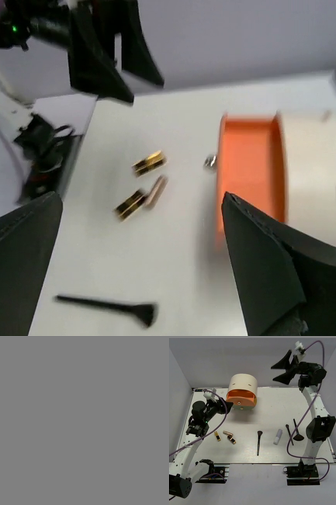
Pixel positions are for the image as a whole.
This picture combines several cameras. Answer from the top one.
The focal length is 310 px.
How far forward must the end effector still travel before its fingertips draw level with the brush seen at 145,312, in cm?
4.4 centimeters
